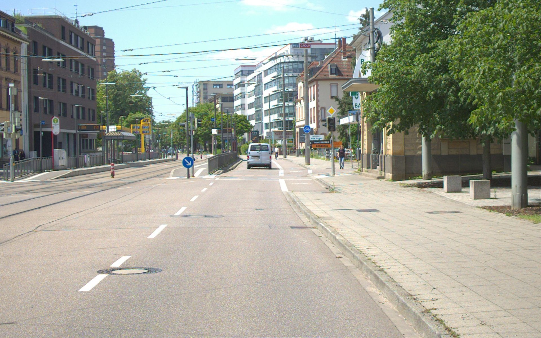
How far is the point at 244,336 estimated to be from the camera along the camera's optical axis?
796cm

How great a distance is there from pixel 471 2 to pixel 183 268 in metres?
21.4

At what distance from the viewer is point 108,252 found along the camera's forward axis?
14.5 meters

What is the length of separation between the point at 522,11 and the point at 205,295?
13545 millimetres

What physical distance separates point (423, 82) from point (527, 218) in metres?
14.8

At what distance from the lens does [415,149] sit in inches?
1548

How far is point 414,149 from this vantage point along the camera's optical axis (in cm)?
3932

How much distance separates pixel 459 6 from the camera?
34.2 meters

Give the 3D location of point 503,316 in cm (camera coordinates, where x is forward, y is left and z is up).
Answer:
(808, -196, -125)

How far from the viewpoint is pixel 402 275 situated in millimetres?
10997

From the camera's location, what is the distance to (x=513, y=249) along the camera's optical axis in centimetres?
1297

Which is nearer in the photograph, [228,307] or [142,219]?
[228,307]

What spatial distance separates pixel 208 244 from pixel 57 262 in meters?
2.99

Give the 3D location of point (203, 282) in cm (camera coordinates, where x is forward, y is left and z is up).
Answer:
(1114, 76, -134)

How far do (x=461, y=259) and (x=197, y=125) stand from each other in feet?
130

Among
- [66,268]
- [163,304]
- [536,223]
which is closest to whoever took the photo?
[163,304]

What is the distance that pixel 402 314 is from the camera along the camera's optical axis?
9176 mm

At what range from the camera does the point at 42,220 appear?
21418 mm

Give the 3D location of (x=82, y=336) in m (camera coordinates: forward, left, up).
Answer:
(7.85, 1.51, -1.38)

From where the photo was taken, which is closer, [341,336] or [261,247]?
[341,336]

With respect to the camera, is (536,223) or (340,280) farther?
(536,223)

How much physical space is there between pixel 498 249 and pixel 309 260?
2.59 meters

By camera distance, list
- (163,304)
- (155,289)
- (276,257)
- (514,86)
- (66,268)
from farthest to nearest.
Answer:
(514,86) > (276,257) > (66,268) > (155,289) > (163,304)
